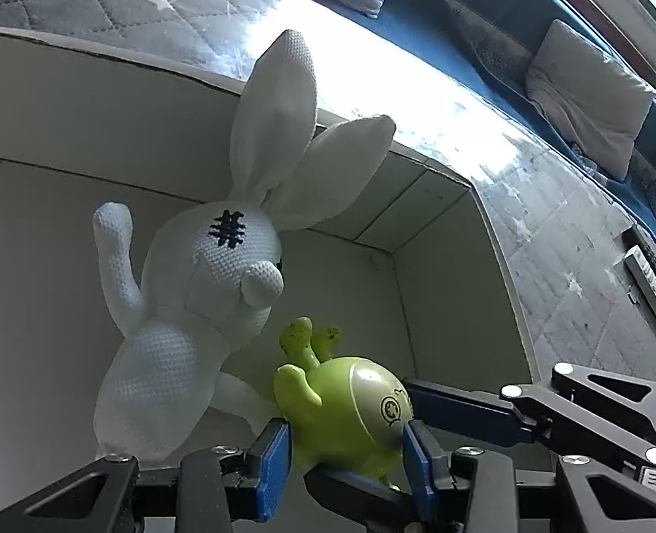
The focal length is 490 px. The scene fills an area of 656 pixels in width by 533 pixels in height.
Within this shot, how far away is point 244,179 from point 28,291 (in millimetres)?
96

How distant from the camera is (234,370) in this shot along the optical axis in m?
0.192

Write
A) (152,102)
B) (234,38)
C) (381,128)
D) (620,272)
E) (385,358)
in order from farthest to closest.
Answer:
(620,272) → (234,38) → (385,358) → (381,128) → (152,102)

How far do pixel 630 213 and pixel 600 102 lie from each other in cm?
132.6

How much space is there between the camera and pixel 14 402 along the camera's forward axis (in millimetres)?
138

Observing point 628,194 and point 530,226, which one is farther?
point 628,194

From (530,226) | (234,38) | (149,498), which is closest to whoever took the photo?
(149,498)

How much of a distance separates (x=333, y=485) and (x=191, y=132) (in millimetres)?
145

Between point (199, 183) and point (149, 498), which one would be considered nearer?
point (149, 498)

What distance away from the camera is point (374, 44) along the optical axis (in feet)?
1.396

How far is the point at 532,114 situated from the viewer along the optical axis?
154.5 cm

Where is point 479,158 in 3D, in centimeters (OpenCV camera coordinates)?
(13.4, -9.8, 41.2)

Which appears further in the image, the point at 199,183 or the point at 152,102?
the point at 199,183

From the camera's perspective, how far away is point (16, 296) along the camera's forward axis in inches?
6.17

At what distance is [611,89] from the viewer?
1594 millimetres

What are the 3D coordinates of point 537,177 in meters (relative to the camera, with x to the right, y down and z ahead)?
(0.215, -0.096, 0.465)

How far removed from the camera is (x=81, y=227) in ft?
0.609

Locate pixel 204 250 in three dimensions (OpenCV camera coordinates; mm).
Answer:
(-40, -6, 156)

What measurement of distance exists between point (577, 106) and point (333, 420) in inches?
75.48

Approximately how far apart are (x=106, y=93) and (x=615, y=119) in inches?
79.07

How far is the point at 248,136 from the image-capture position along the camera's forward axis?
17.9cm

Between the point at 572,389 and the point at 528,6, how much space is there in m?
1.830

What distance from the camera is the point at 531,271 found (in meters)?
0.360
